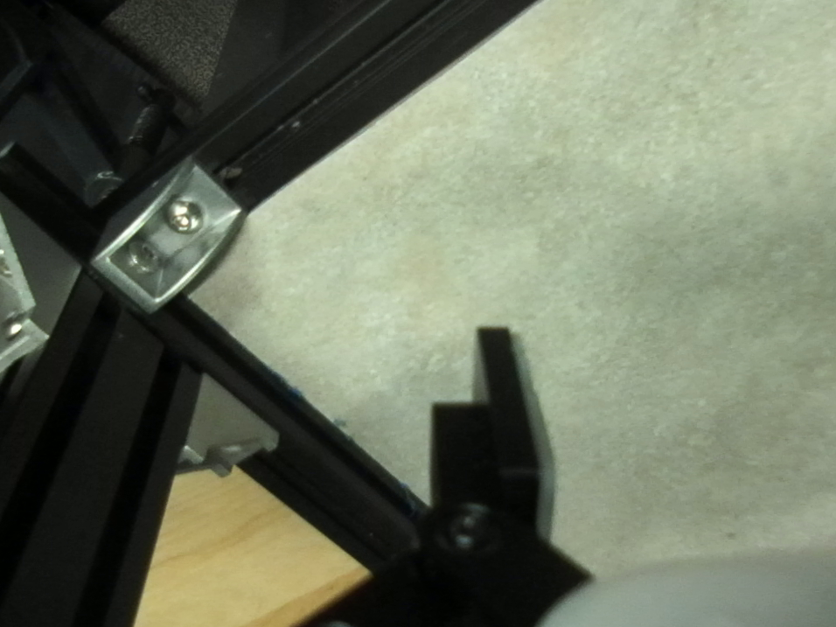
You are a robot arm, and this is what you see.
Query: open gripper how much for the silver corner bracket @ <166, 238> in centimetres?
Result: Roughly 2.0 centimeters.
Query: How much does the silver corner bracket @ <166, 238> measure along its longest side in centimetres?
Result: Roughly 3.5 centimeters.
